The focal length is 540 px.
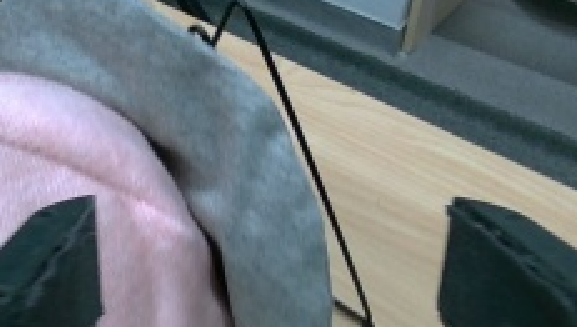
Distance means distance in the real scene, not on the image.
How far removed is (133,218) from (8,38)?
0.077m

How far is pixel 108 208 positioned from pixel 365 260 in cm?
23.2

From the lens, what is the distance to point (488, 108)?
1.383 meters

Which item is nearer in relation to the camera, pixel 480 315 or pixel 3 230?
pixel 480 315

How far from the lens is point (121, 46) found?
0.554ft

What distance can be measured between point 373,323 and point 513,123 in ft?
3.748

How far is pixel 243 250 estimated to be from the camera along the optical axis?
16.8 centimetres

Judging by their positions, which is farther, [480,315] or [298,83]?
[298,83]

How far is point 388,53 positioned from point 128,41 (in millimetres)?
1425

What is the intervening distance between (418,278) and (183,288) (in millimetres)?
219

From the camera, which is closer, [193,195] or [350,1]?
[193,195]

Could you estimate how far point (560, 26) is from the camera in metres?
1.643

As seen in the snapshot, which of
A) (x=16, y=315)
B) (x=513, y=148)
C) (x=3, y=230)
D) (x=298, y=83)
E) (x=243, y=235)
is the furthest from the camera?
(x=513, y=148)

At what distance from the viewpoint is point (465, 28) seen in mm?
1623

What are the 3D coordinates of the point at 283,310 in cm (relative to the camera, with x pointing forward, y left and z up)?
(17.0, 0.2, -4.7)

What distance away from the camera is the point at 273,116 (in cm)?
17.1

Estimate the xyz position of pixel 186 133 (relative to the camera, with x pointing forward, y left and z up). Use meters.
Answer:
(0.172, 0.033, 0.010)

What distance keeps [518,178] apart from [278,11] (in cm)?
135.3

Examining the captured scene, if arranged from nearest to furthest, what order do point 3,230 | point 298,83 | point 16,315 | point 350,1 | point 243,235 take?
point 16,315 < point 3,230 < point 243,235 < point 298,83 < point 350,1

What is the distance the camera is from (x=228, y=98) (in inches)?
6.56

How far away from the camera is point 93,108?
6.53 inches

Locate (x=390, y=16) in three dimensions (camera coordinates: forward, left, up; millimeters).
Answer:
(1490, -261, 384)

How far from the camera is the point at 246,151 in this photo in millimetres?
167
